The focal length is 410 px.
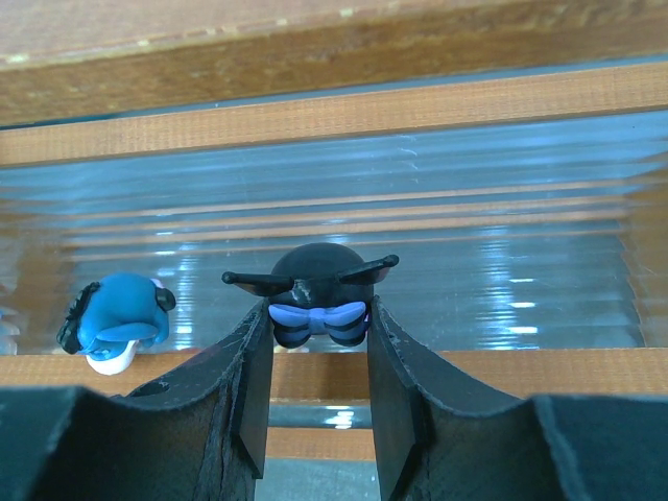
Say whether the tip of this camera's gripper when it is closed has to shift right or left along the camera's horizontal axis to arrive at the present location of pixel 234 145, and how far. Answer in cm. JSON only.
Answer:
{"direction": "left", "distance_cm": 4.7}

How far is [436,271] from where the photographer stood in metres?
0.322

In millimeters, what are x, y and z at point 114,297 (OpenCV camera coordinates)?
(-86, 17, 160)

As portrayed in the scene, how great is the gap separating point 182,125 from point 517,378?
19.5 cm

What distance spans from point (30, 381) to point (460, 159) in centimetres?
28.4

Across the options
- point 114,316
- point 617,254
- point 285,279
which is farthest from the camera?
point 617,254

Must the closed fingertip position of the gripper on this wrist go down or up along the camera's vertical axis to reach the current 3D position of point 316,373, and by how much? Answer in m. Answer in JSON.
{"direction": "down", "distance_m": 0.027}

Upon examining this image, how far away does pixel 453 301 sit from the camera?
31.5 cm

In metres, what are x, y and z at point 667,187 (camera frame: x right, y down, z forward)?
(0.225, -0.045, 0.272)

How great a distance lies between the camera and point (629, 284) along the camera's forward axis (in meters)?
0.298

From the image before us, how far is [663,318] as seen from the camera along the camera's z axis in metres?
0.272

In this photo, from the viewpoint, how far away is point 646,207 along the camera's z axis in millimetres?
283

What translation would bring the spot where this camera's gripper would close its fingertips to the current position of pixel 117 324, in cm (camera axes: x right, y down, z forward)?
(-8.0, 0.7, 0.7)

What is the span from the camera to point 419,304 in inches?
12.52

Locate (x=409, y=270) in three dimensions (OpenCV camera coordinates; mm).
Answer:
(60, 13, 327)

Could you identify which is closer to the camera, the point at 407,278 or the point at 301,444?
the point at 301,444

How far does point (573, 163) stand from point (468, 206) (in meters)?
0.079

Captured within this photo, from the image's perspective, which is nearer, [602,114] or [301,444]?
[602,114]

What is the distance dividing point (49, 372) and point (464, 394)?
0.188m

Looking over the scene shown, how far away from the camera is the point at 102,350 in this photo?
15.5cm

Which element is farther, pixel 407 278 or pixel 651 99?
pixel 407 278

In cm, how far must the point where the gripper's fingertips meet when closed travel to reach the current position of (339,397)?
3.6

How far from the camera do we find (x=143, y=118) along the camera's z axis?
0.215 metres

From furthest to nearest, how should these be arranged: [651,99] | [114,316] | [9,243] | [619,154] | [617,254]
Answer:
1. [617,254]
2. [619,154]
3. [9,243]
4. [651,99]
5. [114,316]

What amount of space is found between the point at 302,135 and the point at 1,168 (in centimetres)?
17.7

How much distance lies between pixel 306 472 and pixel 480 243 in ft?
0.712

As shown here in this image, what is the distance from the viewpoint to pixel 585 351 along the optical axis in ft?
0.496
